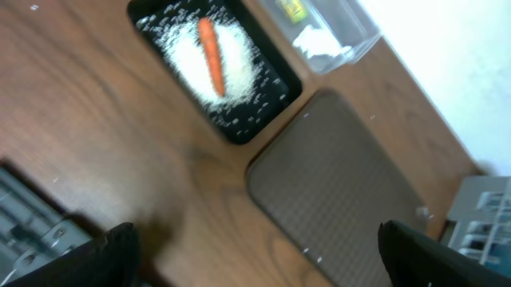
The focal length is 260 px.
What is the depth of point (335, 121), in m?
0.55
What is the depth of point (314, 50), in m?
0.51
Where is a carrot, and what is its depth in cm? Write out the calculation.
Location: (206, 31)
Edges: (202, 18), (224, 93)
Size in the image = √((224 − 202)² + (93 − 18)²) = 78 px
Real size ≈ 12.8 cm
Depth = focal length × real size / size in the image = 260 × 12.8 / 78 = 42.7 cm
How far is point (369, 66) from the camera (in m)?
0.62
